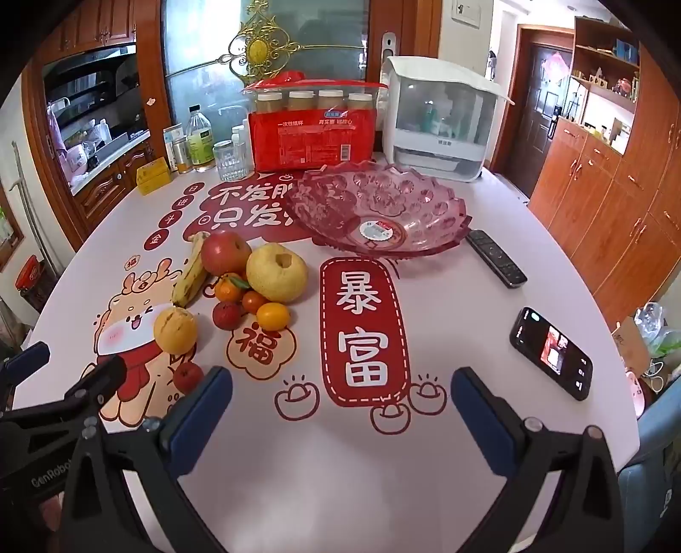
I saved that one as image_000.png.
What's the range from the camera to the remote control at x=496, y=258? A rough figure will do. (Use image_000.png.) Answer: I'd say 365 mm.
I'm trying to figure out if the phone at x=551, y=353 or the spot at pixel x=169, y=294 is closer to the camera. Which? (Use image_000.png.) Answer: The phone at x=551, y=353.
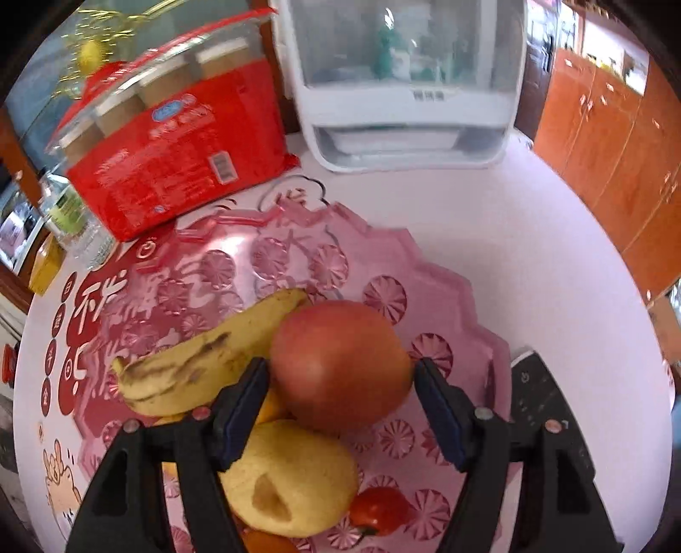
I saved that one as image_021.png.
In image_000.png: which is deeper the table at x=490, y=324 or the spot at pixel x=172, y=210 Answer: The spot at pixel x=172, y=210 is the farther one.
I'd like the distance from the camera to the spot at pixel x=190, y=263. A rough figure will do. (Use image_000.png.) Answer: Depth: 313 mm.
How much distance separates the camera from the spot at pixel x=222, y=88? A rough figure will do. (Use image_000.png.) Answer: Maybe 529 mm.
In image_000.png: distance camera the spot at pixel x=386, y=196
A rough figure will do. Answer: The depth is 454 mm.
